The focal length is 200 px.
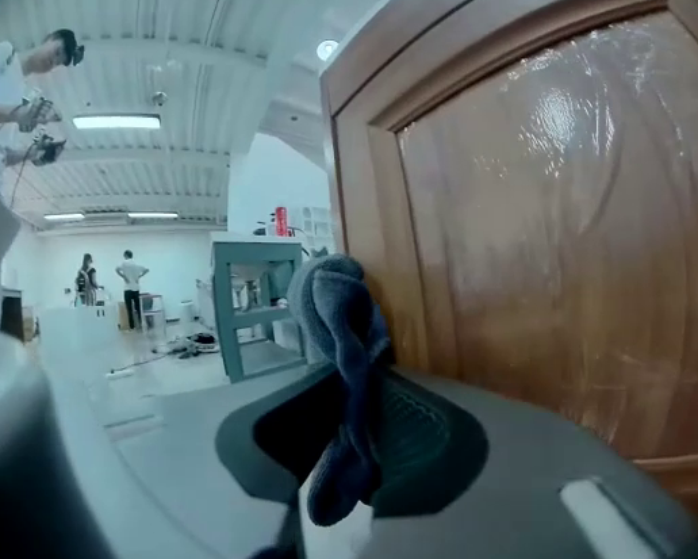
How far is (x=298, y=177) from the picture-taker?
3.99 metres

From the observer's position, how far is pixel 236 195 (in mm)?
2759

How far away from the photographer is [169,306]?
4381 millimetres

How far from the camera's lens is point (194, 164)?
8.803 feet

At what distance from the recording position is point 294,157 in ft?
13.34

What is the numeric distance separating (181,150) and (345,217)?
4.12 metres

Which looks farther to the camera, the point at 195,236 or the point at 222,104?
the point at 195,236

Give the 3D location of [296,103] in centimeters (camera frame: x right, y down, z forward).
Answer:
(-167.9, -538.7, 499.5)

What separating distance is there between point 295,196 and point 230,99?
2129 mm

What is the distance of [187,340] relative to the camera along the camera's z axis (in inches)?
72.54

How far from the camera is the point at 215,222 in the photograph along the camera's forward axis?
199.50 inches

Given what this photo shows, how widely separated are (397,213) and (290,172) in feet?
14.80

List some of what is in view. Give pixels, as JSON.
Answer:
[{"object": "bunched cloth", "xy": [337, 330]}]

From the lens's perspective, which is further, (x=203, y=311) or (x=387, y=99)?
(x=203, y=311)

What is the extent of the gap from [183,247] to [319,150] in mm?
6238

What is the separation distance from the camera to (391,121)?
11.1cm

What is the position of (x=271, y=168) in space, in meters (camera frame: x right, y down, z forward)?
(-1.536, -2.137, 3.547)
